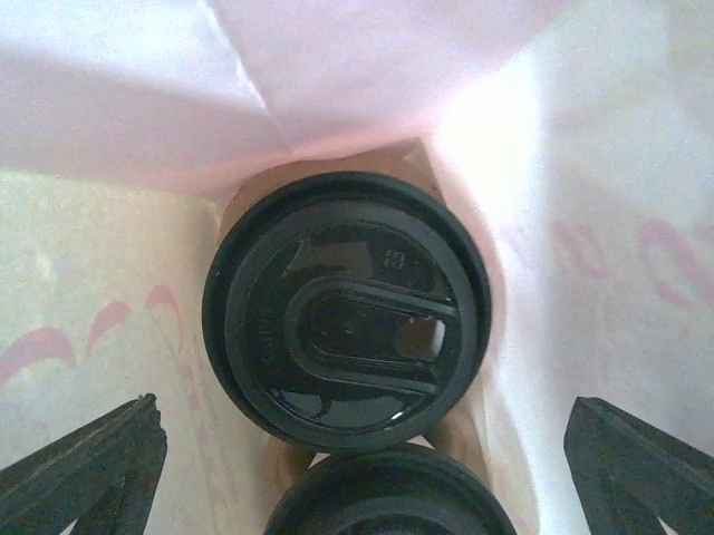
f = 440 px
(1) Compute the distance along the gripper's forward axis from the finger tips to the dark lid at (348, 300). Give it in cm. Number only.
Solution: 4.0
